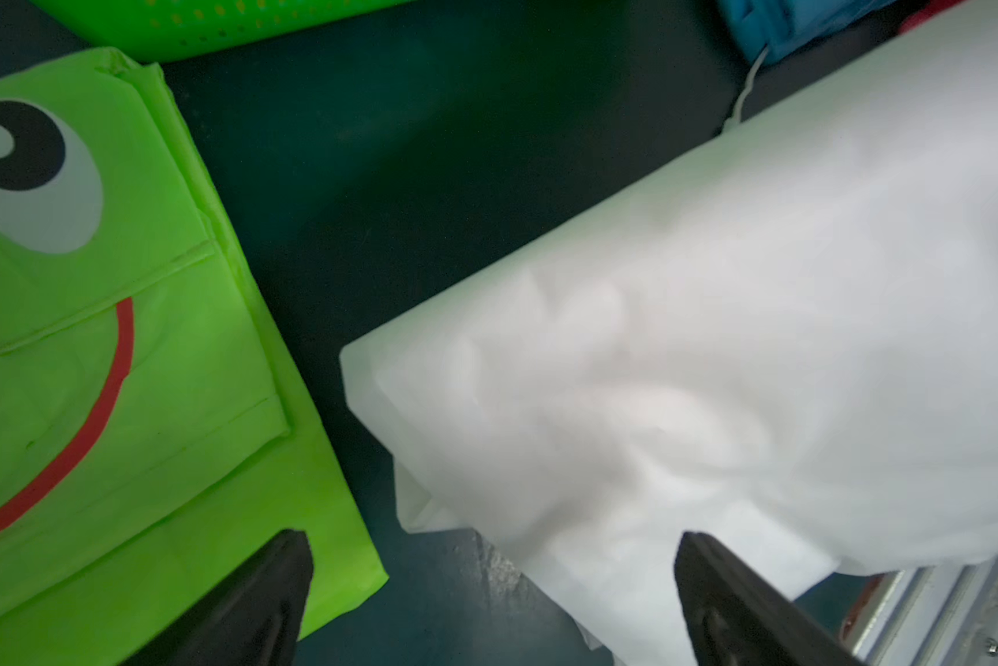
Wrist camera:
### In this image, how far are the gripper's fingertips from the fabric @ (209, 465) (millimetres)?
Roughly 111 millimetres.

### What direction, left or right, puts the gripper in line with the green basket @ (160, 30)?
Left for the green basket @ (160, 30).

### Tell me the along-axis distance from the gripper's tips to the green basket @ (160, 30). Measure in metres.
Approx. 0.118 metres.

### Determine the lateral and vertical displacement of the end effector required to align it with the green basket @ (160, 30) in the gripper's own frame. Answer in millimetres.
It's 128 millimetres to the left and 120 millimetres up.

